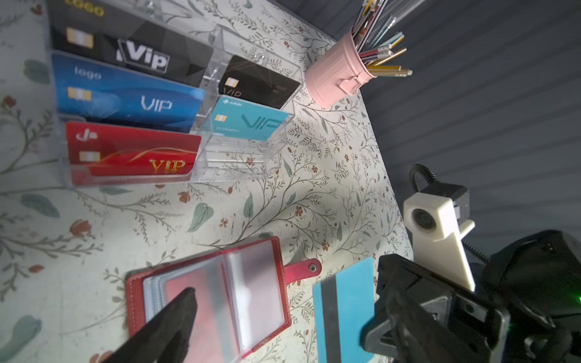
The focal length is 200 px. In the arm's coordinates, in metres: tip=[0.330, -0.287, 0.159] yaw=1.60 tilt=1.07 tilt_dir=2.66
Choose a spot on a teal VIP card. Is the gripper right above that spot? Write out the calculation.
Teal VIP card: pixel (248, 122)
Spot straight below the gripper: (185, 288)
Error right in the image ≈ 0.020 m
Error up in the image ≈ 0.156 m
Image right, in the arm's axes = (cos(yaw), sin(yaw)) = (cos(1.60), sin(1.60)) = (-0.029, 1.000)
Image up, in the arm's axes = (-sin(yaw), cos(yaw)) = (-1.000, -0.029)
Move = error right · image right + error up · image up = 0.020 · (-0.029, 1.000) + 0.156 · (-1.000, -0.029) = (-0.157, 0.015) m
Goal = tip + move = (0.330, -0.287) + (-0.157, 0.015) = (0.173, -0.272) m
Length of the move = √((-0.157)² + 0.015²) = 0.158 m
Lined up (within 0.02 m)? 0.158 ≥ 0.02, so no
